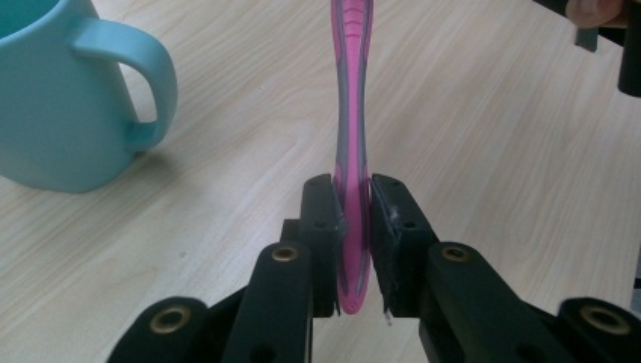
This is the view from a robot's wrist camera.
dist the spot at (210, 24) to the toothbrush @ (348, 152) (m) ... 0.233
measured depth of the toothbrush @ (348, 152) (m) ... 0.090
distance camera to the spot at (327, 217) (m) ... 0.077
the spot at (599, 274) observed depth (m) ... 0.210
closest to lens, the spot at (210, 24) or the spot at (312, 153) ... spot at (312, 153)
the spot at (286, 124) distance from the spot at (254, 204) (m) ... 0.064
